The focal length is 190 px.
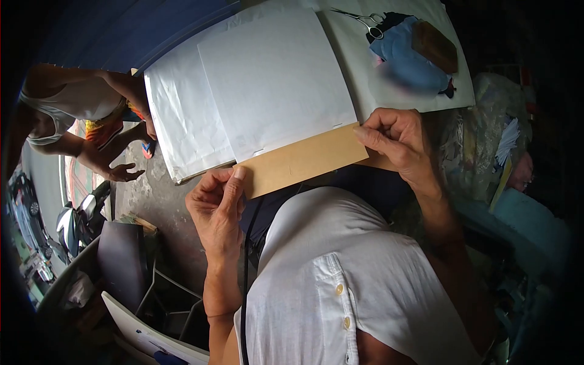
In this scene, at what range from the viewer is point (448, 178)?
2.125 feet

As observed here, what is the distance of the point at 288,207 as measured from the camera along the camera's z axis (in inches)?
16.24

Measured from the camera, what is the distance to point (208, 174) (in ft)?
0.693

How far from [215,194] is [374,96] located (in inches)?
9.90

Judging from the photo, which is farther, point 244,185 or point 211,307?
point 211,307

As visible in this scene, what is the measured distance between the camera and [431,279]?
147mm

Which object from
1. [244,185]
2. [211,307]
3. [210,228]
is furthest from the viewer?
[211,307]

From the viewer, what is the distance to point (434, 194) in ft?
0.619

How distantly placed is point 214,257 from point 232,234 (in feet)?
0.151

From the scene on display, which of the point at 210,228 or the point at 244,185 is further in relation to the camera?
the point at 244,185

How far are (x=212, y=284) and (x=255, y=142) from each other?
23.1cm

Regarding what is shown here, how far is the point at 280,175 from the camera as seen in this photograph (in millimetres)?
223

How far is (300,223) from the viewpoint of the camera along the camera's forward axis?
337 millimetres

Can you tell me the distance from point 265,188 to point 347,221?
6.42 inches

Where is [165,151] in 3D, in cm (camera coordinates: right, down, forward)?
(-18.3, -4.5, 22.3)

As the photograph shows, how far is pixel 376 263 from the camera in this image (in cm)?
18.6

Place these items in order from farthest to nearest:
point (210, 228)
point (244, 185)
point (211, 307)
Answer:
point (211, 307)
point (244, 185)
point (210, 228)

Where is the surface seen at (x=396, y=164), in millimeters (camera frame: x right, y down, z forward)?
(113, -20, 177)

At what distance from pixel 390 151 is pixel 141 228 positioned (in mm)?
1389

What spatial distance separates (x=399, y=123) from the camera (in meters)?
0.182

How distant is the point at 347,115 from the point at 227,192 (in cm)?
16.9

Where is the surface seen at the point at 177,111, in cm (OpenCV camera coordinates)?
(-15.5, -9.8, 20.6)
